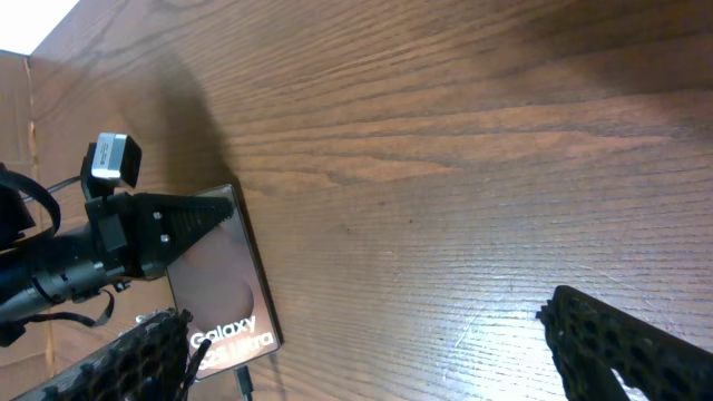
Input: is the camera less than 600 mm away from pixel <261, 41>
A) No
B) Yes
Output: B) Yes
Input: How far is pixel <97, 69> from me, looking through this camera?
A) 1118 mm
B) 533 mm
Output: B) 533 mm
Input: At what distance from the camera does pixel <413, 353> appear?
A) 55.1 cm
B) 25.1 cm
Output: B) 25.1 cm
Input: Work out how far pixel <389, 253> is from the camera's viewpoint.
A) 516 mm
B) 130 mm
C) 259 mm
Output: C) 259 mm
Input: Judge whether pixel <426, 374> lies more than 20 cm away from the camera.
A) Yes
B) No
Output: A) Yes
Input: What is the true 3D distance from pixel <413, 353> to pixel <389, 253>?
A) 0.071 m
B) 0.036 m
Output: A) 0.071 m
